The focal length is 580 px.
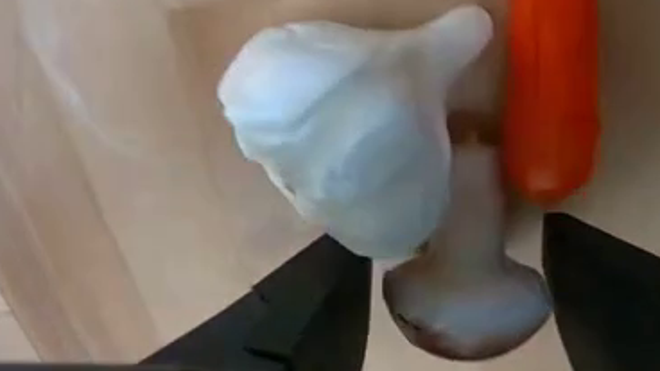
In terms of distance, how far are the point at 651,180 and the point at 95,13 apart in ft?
0.317

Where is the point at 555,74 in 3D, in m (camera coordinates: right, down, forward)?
(0.031, -0.016, 0.077)

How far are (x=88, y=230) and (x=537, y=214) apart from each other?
8.1cm

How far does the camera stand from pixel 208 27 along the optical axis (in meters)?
0.088

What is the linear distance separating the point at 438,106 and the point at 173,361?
0.042 m

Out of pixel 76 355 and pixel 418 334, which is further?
pixel 76 355

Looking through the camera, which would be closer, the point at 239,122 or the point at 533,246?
the point at 239,122

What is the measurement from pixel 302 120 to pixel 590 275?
47mm

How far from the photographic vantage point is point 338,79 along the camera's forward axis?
6.9 centimetres

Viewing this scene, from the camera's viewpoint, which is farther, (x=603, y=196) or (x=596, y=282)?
(x=603, y=196)

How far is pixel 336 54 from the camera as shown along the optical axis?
0.070 meters

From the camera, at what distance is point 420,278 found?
9.0 centimetres

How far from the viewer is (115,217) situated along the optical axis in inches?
4.25

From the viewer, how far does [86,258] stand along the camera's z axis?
4.47 inches

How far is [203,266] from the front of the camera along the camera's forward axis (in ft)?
0.373

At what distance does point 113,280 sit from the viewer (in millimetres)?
116

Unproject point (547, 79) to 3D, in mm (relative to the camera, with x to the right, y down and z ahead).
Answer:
(31, -15, 78)
